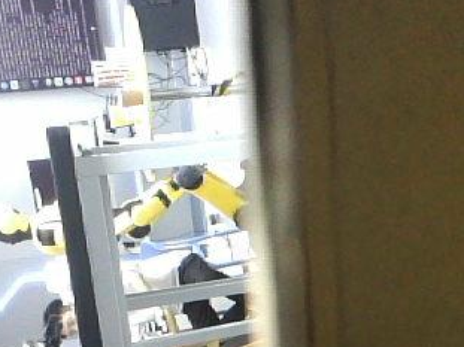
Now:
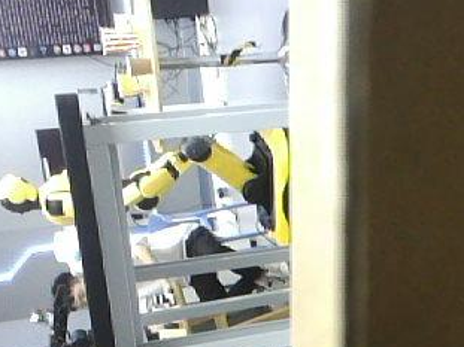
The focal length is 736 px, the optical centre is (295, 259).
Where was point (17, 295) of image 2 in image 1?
[7, 325]
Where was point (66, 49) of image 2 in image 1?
[58, 82]
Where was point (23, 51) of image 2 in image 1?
[15, 84]
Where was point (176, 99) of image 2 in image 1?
[167, 128]
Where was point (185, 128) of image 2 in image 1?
[177, 158]
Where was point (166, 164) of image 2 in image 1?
[158, 193]
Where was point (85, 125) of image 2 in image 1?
[77, 157]
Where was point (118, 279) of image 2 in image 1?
[109, 308]
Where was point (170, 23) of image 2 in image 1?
[161, 55]
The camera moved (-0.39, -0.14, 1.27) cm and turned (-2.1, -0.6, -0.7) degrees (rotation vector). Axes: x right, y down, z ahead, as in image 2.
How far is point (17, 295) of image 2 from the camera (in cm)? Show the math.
Same point in image 1: (7, 325)
Lens distortion: small
Without the rotation = (7, 325) rotated by (2.1, 0.6, 0.7) degrees = (16, 294)
Disparity in x = 16 - 17 = -1 px, too small to triangulate
Depth by eye ≈ 443.0 cm
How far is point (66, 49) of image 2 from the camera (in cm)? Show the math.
Same point in image 1: (58, 82)
Lens distortion: small
Without the rotation = (58, 82) rotated by (2.1, 0.6, 0.7) degrees = (67, 51)
Disparity in y = 51 - 49 = 2 px, too small to triangulate
Depth by eye ≈ 399.4 cm
